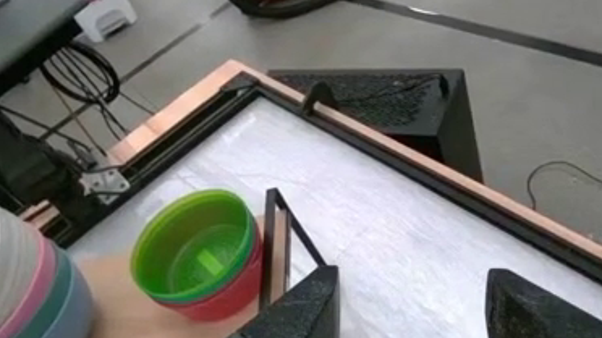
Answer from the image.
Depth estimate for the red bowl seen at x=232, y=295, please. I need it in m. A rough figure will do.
0.5 m.
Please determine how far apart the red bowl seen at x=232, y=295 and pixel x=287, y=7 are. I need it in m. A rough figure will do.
3.0 m.
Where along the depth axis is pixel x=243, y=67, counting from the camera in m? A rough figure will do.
1.1 m.
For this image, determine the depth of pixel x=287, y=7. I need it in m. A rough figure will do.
3.3 m.
